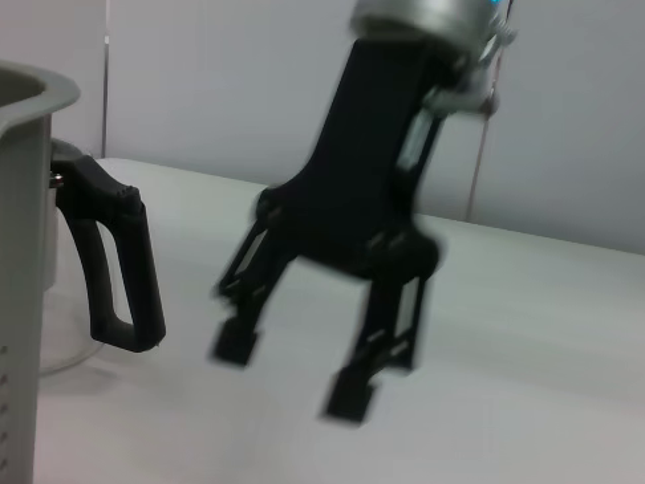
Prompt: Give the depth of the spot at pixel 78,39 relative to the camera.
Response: About 30.6 inches

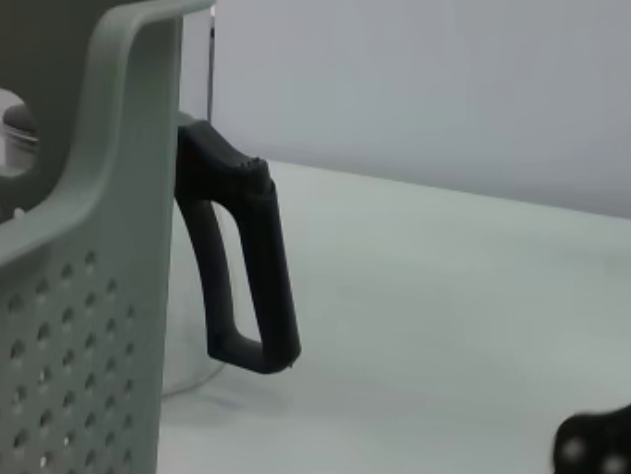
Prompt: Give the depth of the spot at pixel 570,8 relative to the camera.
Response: About 32.0 inches

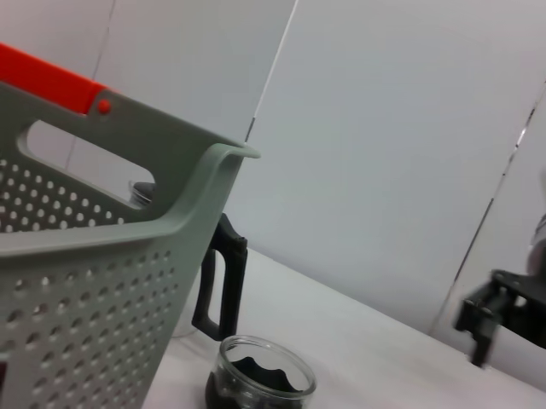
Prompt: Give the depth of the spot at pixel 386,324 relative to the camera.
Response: About 29.6 inches

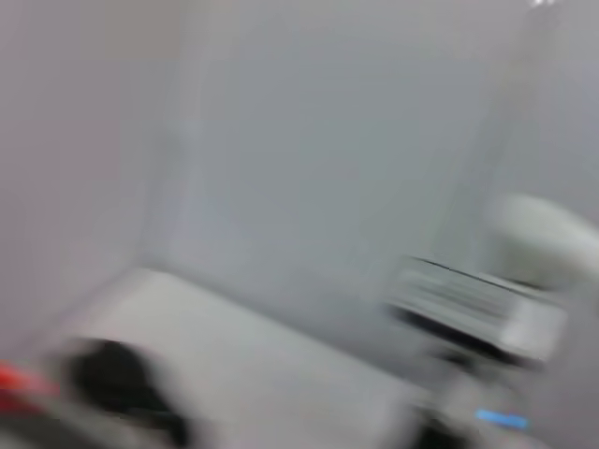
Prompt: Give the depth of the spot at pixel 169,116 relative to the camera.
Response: About 31.1 inches

